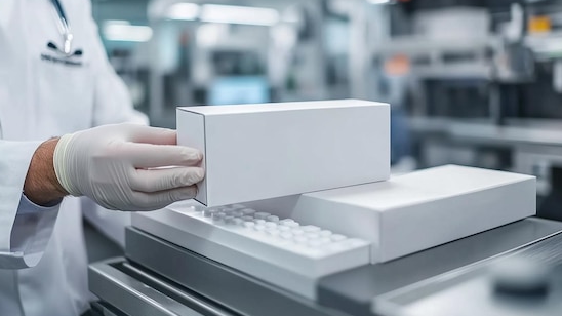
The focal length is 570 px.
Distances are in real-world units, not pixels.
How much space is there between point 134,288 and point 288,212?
0.74 feet

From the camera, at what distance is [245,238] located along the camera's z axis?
2.02ft

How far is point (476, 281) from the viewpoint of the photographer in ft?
1.84

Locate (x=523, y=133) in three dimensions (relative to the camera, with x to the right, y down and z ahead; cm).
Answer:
(108, -11, 251)

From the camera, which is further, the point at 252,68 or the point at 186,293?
the point at 252,68

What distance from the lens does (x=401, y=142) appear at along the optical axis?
3306 millimetres

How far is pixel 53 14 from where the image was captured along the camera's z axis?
3.92 ft

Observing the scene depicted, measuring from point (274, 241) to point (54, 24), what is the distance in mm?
842

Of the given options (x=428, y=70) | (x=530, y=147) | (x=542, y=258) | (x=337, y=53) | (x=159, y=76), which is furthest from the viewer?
(x=337, y=53)

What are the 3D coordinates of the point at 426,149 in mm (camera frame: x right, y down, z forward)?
(845, -51, 3295)

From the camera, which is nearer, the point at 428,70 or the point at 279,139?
the point at 279,139

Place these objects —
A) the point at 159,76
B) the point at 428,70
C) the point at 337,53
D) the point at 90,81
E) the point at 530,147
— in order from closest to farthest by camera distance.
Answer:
the point at 90,81 < the point at 530,147 < the point at 428,70 < the point at 159,76 < the point at 337,53

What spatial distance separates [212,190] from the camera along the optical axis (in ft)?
2.13

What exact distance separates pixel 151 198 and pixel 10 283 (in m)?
0.45

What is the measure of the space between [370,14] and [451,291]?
2.91m

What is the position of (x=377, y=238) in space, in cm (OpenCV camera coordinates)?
(10, 8, 59)

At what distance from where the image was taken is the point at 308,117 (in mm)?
689

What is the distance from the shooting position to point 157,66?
611 cm

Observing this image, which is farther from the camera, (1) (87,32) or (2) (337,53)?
(2) (337,53)

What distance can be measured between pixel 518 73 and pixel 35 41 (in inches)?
88.2

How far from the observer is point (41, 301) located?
1.03 meters

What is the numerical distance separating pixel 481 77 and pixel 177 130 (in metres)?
2.68

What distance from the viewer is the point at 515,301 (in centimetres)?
53
